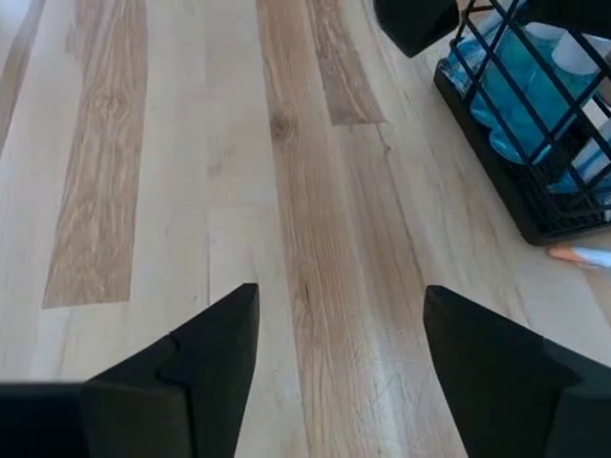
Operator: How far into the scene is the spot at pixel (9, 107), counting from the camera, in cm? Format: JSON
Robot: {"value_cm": 28.9}
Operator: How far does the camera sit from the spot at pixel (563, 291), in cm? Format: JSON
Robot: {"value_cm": 23.8}
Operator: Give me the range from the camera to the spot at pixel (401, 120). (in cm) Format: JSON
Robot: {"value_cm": 29.9}
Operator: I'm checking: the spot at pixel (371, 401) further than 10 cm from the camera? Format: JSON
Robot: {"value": true}
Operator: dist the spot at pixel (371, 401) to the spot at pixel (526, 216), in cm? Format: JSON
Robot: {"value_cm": 14.5}
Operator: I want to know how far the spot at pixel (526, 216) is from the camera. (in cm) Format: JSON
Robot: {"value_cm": 24.9}
